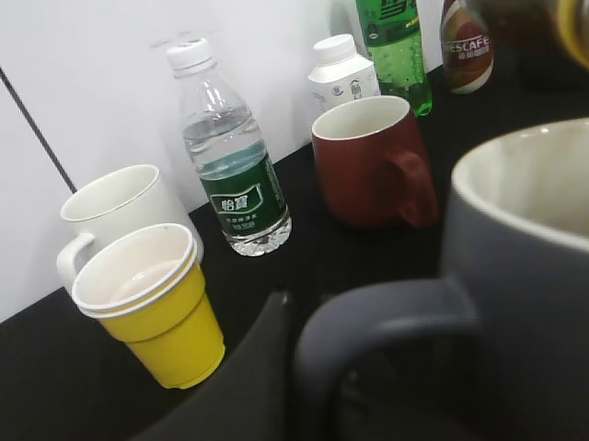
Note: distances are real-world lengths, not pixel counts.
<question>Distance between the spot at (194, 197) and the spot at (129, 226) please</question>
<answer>Approx. 13.7 cm.</answer>
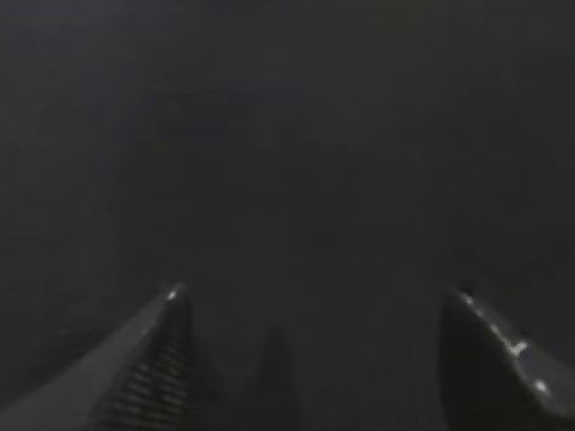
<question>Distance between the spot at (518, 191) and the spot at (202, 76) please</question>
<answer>Approx. 21.0 cm.</answer>
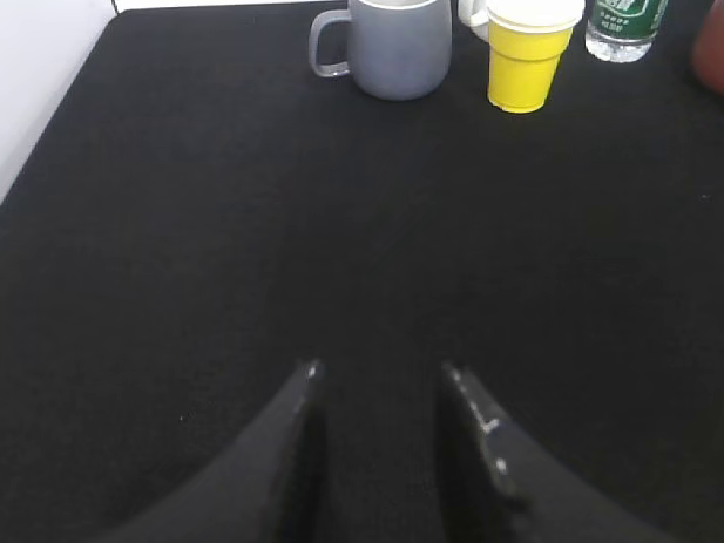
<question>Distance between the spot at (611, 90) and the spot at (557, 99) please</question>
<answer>Approx. 4.6 cm.</answer>
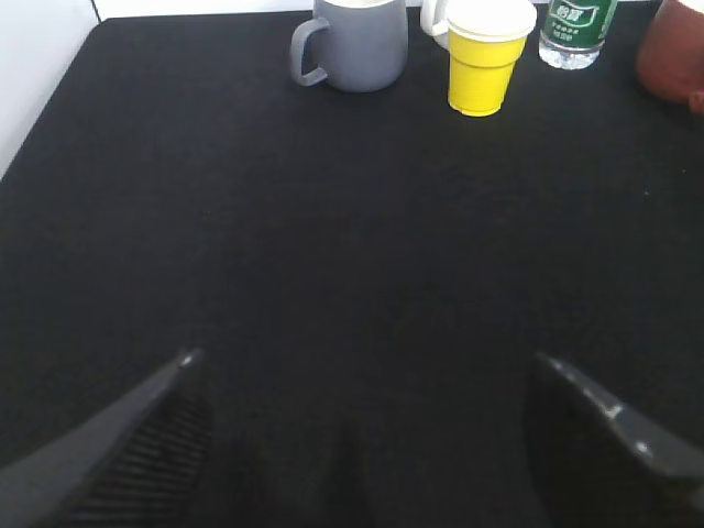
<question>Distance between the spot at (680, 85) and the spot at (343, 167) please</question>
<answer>Approx. 28.7 cm.</answer>
